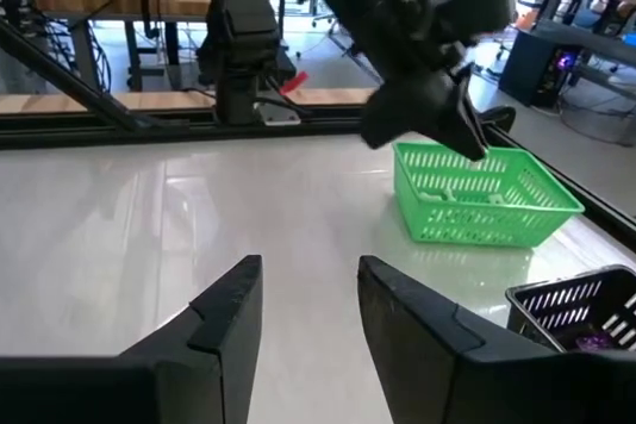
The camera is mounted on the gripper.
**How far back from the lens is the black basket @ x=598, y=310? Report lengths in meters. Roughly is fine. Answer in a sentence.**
The distance from the camera to the black basket is 0.29 meters.

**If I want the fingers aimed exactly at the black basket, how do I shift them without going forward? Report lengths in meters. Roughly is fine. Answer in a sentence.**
Centering the claw on the black basket means moving it 0.23 meters right and 0.12 meters down.

